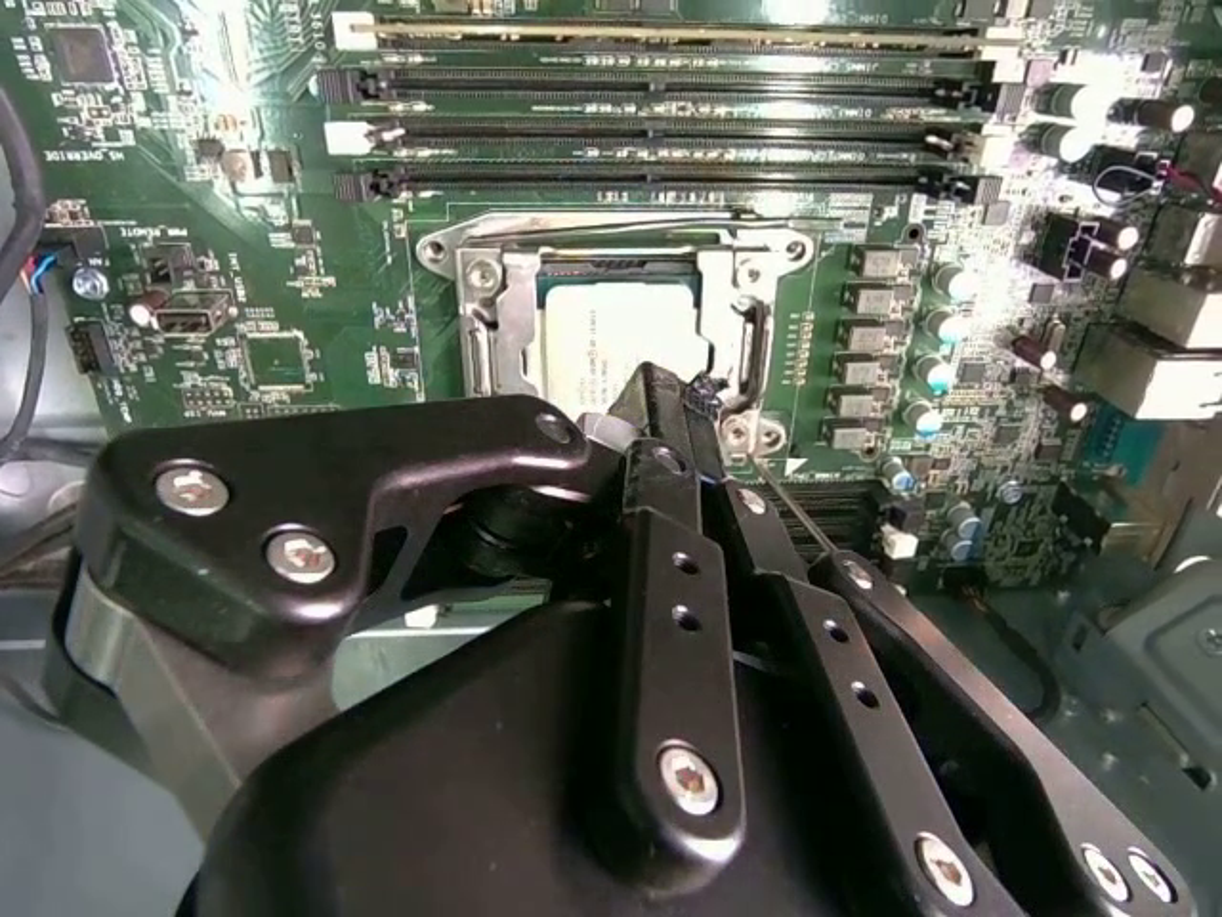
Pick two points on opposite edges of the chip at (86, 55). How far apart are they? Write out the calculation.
Real size ~ 1.2 cm
Edges: (54, 55), (109, 55)
Apparent size = 109 - 54 = 55 px
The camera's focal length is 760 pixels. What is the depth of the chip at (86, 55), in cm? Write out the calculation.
Depth = focal length * real size / apparent size = 760 * 1.2 / 55 = 16.6 cm
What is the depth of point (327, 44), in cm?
16.9
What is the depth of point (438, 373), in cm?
21.0
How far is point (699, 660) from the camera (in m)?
0.078
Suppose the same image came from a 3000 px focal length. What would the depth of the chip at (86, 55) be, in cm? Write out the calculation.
Depth = focal length * real size / apparent size = 3000 * 1.2 / 55 = 65.5 cm
